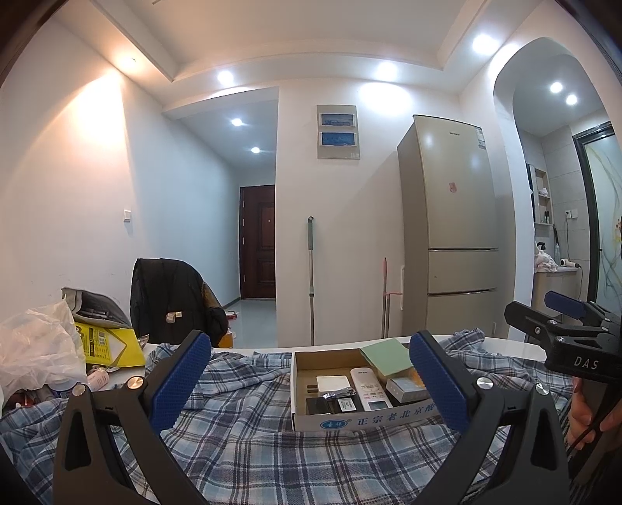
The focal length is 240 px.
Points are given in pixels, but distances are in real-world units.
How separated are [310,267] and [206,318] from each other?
2.620 ft

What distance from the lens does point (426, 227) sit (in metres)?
1.217

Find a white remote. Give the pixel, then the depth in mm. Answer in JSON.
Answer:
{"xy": [369, 389], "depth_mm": 315}

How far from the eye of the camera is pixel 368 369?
383 mm

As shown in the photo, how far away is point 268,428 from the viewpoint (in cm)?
25.0

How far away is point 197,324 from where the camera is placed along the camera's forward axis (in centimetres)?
129.4

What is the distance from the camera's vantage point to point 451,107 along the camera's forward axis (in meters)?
1.584

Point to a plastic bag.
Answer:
(35, 350)

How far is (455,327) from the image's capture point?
1.186 metres

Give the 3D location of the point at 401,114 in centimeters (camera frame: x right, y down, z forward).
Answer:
(76.2, -124.5, 162.5)

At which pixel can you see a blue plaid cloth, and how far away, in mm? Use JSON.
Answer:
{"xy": [253, 447], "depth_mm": 200}

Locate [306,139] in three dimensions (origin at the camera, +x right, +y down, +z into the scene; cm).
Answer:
(-3.3, -95.8, 169.3)

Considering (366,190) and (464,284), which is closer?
(464,284)

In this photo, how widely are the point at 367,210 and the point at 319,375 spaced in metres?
1.477

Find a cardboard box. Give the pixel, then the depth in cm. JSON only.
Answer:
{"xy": [362, 418], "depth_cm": 23.3}

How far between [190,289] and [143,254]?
0.952m

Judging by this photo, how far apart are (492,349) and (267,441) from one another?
1.679ft

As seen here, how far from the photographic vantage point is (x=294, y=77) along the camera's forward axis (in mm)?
1640

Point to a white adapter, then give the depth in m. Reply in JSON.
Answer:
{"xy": [331, 383], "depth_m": 0.333}

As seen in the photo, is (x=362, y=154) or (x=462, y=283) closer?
(x=462, y=283)

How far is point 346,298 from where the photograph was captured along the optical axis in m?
1.703

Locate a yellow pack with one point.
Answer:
[105,346]

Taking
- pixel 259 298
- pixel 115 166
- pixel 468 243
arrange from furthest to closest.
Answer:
1. pixel 259 298
2. pixel 115 166
3. pixel 468 243
